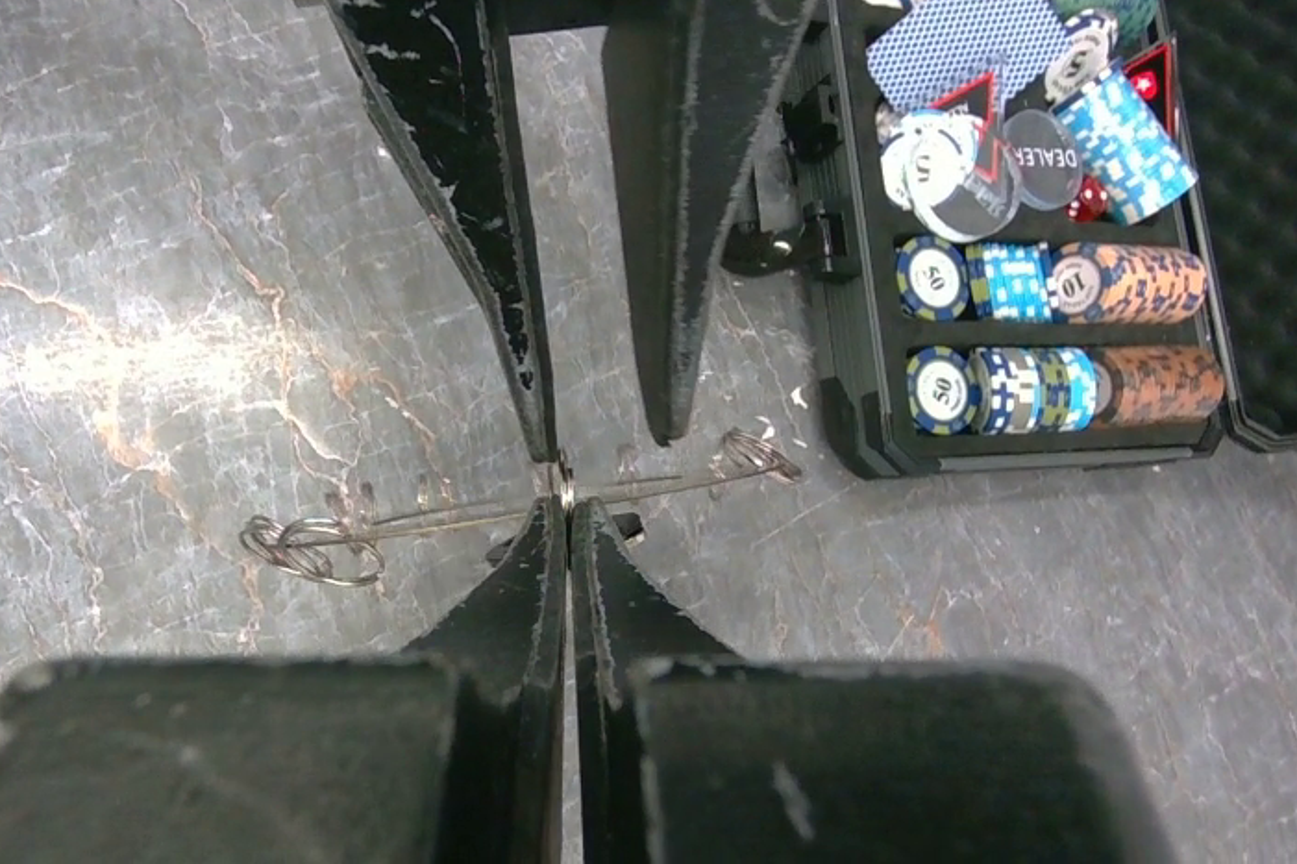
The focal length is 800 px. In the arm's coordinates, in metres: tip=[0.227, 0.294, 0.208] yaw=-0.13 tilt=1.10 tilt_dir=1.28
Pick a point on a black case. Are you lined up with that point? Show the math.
Black case: at (1294, 409)
Going straight down, the gripper lands at: (436, 548)
Gap right in the picture ≈ 0.421 m
Gap up in the picture ≈ 0.070 m
Picture right, in the arm's axes = (cos(yaw), sin(yaw)) = (cos(-0.13), sin(-0.13)) = (0.992, -0.130)
Picture up, in the arm's axes = (-sin(yaw), cos(yaw)) = (0.130, 0.992)
Move = gap right × picture right + gap up × picture up = 0.421 × (0.992, -0.130) + 0.070 × (0.130, 0.992) = (0.427, 0.015) m
Target = tip + move = (0.227, 0.294) + (0.427, 0.015) = (0.654, 0.309) m
Length of the move = √(0.427² + 0.015²) = 0.427 m
Lined up (within 0.02 m)? 0.427 ≥ 0.02, so no
